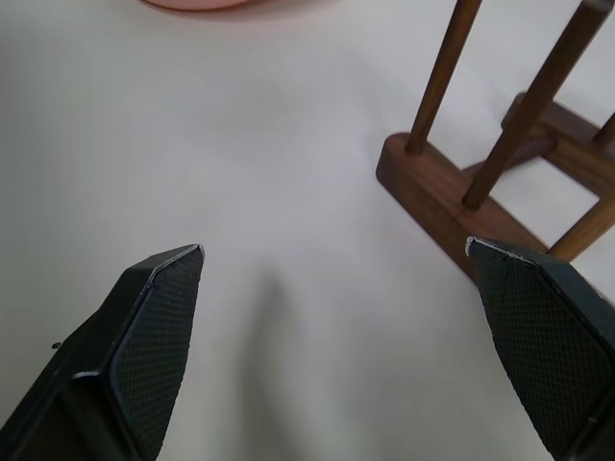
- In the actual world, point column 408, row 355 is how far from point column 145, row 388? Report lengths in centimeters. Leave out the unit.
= 9.2
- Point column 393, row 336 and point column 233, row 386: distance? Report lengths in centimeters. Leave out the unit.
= 5.7
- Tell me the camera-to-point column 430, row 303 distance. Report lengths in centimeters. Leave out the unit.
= 14.5
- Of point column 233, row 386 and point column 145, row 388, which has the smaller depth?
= point column 145, row 388
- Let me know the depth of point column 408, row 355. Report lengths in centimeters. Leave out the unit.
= 13.0
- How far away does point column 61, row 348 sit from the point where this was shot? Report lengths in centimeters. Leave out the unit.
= 5.9
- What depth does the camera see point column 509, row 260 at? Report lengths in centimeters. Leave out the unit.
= 8.2
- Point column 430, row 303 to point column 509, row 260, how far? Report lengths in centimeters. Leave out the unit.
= 6.7
